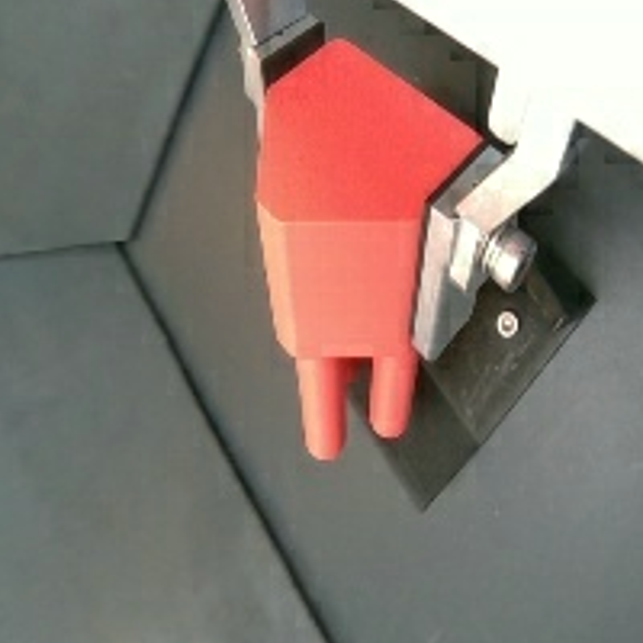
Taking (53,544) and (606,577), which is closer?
(606,577)

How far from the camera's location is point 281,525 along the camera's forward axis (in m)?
0.348

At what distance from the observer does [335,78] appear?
13.4 cm

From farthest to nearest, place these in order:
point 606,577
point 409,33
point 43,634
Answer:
point 43,634 > point 409,33 > point 606,577

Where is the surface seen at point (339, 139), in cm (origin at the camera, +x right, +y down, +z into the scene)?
(0.4, -3.3, 12.1)

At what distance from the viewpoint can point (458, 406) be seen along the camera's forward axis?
26.0cm

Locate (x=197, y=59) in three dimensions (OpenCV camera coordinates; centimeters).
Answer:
(-8.9, -14.1, 36.7)

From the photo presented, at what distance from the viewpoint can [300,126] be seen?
123mm

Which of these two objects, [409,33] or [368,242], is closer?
[368,242]

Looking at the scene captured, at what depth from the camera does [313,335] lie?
13.2cm

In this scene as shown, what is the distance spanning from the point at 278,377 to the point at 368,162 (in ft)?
0.769

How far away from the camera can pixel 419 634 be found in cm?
28.9

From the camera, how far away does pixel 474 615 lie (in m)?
0.268

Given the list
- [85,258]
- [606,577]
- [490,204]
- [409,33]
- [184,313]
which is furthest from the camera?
[85,258]

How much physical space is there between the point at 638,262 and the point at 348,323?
0.158 metres

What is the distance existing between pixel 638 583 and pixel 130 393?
33.8cm

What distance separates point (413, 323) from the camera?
0.129 metres

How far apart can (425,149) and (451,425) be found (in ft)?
0.534

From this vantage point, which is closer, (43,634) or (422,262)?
(422,262)

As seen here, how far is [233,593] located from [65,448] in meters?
0.150

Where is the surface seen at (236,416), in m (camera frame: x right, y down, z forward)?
(-0.062, 0.052, 0.367)

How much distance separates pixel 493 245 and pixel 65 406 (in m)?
0.369

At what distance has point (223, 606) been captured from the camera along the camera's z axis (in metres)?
0.328
